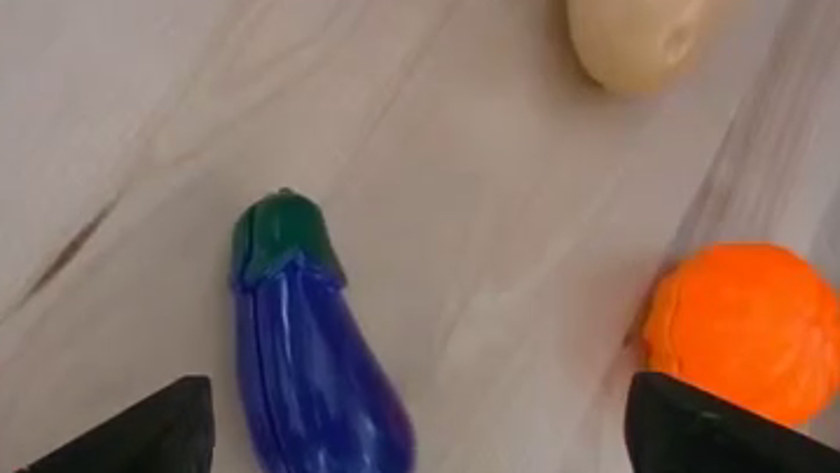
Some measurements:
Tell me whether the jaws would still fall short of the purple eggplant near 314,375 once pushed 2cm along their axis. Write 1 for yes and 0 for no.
1
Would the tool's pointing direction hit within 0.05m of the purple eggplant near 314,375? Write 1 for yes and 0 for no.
1
